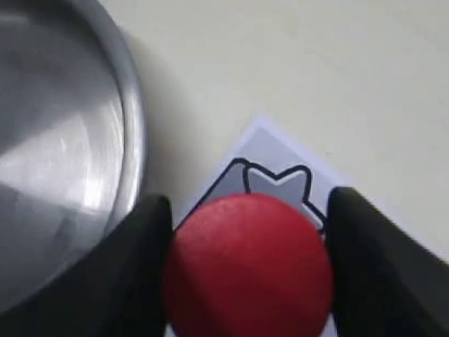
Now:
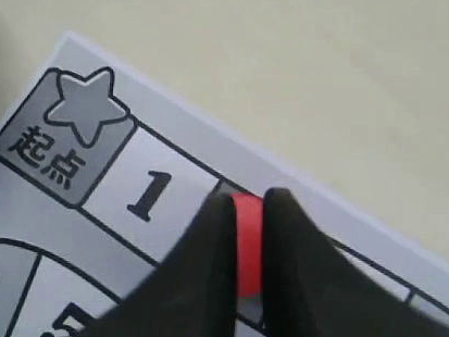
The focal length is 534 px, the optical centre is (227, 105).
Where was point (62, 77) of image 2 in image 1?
[250, 171]
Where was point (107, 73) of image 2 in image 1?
[302, 173]
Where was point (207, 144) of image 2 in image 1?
hidden
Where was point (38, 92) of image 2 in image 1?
[222, 184]
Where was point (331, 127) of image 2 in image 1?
out of view
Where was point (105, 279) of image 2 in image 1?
out of view
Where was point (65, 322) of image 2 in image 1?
out of view
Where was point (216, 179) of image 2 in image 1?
hidden
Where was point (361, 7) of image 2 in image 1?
out of view
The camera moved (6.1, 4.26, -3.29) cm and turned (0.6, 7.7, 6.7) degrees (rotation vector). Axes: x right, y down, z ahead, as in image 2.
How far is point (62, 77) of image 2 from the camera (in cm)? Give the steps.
Match in image 1: (250, 171)
Lens distortion: small
With the camera's turn undone = (250, 171) rotated by (-0.6, -7.7, -6.7) degrees = (186, 178)
Disparity in x = 186 − 62 = 124 px
Pixels from centre = 186 − 227 = -41 px
Depth = (focal length × move right − pixels from centre × move ahead) ÷ disparity = (534 × 6.1 − (-41) × (-3.29)) ÷ 124 = (3257.4 − 134.89) ÷ 124 = 3122.51 ÷ 124 = 25.2 cm
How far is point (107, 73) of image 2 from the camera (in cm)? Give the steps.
Match in image 1: (302, 173)
Lens distortion: small
With the camera's turn undone = (302, 173) rotated by (-0.6, -7.7, -6.7) degrees = (238, 173)
Disparity in x = 238 − 107 = 131 px
Pixels from centre = 238 − 227 = 11 px
Depth = (focal length × move right − pixels from centre × move ahead) ÷ disparity = (534 × 6.1 − 11 × (-3.29)) ÷ 131 = (3257.4 − (-36.19)) ÷ 131 = 3293.59 ÷ 131 = 25.1 cm
